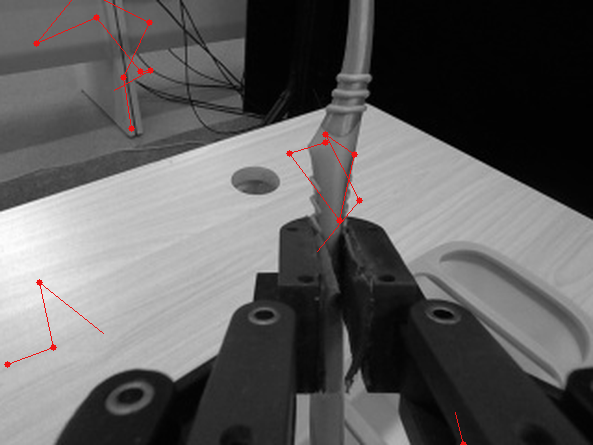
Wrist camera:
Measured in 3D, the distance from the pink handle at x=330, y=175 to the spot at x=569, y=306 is 14.3 cm.
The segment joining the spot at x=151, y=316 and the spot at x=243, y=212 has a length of 13.3 cm.
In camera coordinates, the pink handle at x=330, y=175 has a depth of 9.3 cm.
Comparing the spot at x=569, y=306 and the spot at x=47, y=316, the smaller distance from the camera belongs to the spot at x=569, y=306.
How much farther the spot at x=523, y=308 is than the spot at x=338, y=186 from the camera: 8.9 cm.
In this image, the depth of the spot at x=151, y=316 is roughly 28.1 cm.
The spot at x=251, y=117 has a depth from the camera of 188.2 cm.
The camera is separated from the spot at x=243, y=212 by 37.7 cm.
